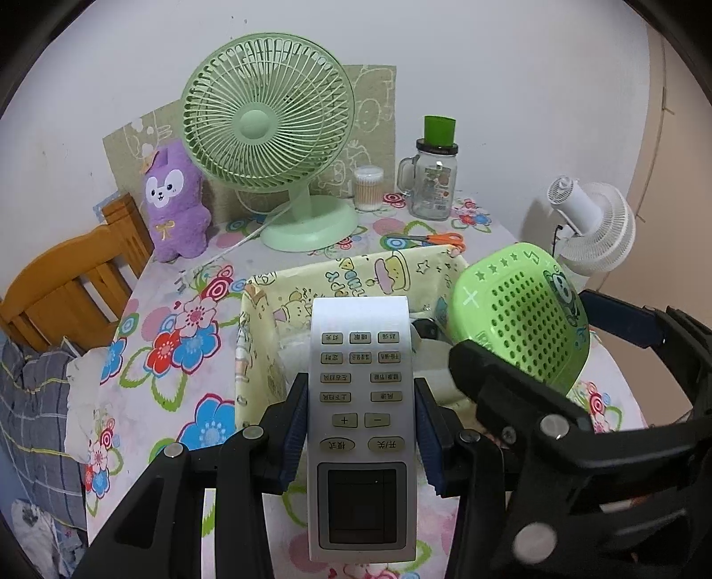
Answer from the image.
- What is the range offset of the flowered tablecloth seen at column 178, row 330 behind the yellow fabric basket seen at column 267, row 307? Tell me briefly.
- By about 7.6cm.
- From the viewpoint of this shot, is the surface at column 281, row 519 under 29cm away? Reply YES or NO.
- YES
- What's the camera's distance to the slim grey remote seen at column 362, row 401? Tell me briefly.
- Somewhere near 10.4cm.
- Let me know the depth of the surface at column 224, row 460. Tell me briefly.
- Close to 6.3cm.
